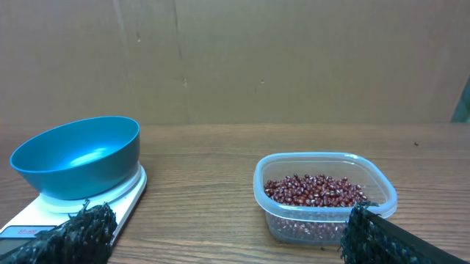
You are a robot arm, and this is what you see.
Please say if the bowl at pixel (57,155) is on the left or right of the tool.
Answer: left
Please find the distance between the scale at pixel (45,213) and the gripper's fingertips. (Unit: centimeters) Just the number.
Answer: 35.8
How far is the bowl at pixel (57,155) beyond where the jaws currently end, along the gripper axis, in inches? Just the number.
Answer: 10.3
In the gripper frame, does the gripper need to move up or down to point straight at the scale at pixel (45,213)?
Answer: down
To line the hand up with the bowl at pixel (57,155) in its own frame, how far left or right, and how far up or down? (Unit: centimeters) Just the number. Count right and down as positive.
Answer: [-29.0, 12.7]
